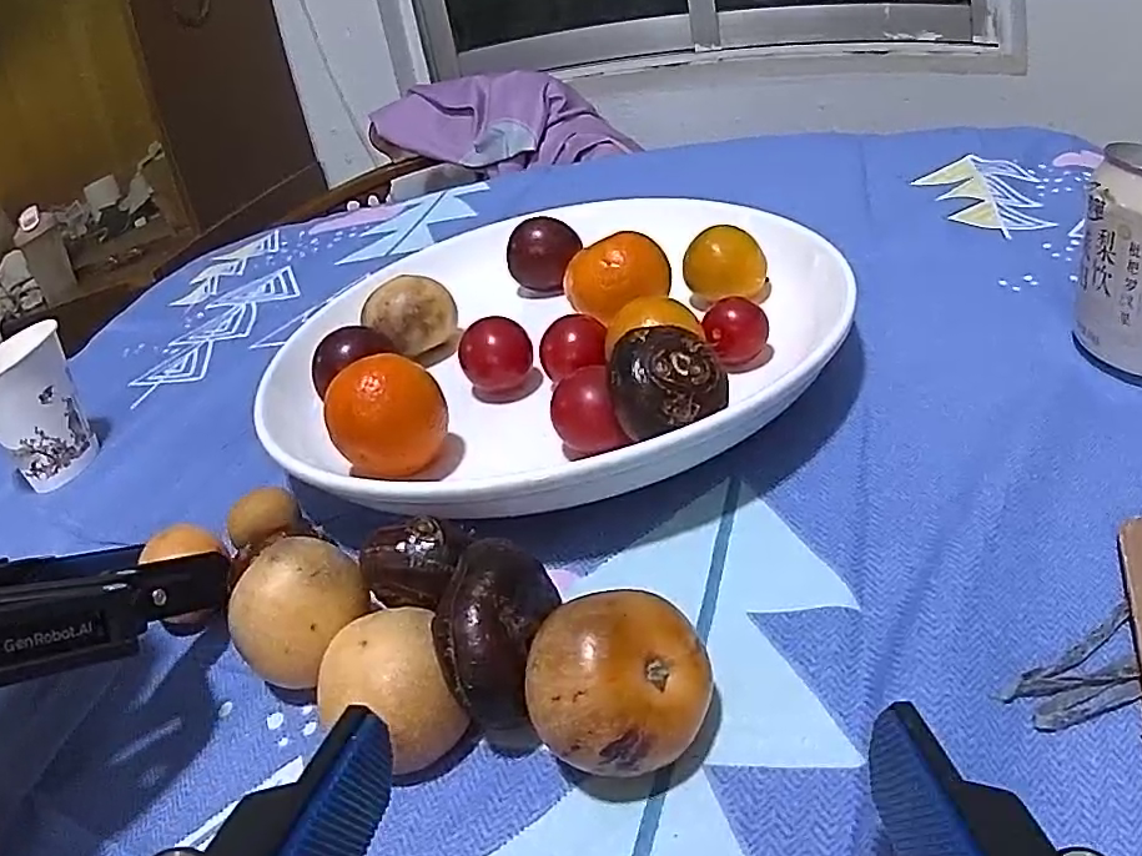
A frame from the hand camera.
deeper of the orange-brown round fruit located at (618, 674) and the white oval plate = The white oval plate.
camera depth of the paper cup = 13 inches.
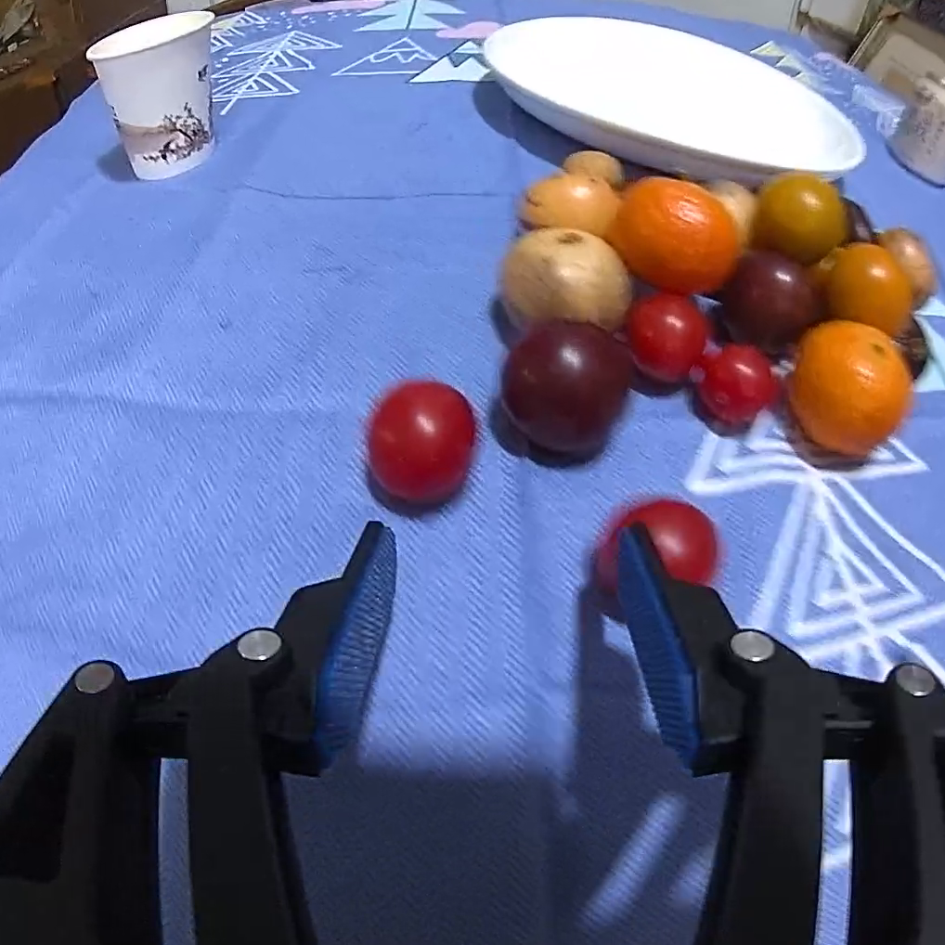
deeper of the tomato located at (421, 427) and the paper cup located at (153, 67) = The paper cup.
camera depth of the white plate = 14 inches.
